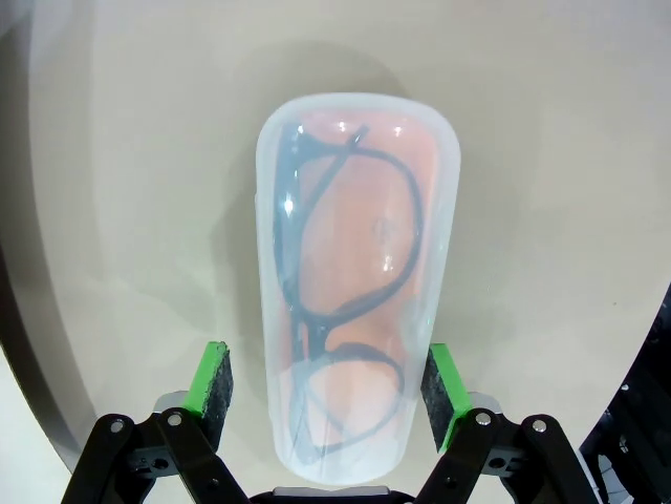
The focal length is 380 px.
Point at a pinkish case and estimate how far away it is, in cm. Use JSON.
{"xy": [356, 230], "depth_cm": 11.4}
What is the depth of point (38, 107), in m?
0.119
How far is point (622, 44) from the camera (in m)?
0.106
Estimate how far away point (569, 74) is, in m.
0.114
